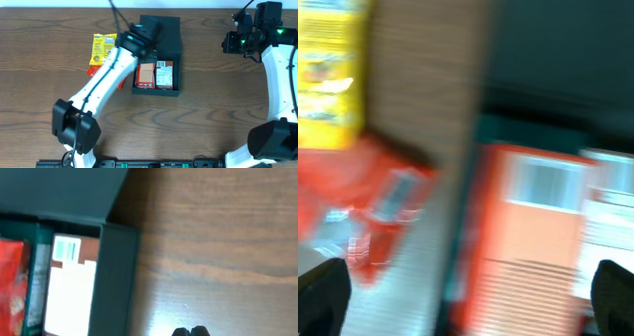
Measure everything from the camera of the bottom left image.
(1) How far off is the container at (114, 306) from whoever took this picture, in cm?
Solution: 32 centimeters
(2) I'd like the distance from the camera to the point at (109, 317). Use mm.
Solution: 310 millimeters
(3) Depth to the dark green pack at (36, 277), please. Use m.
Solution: 0.35 meters
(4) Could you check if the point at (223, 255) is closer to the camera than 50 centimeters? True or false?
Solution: true
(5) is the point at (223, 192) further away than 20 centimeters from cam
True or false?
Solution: true
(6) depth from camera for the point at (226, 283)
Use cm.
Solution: 31 centimeters
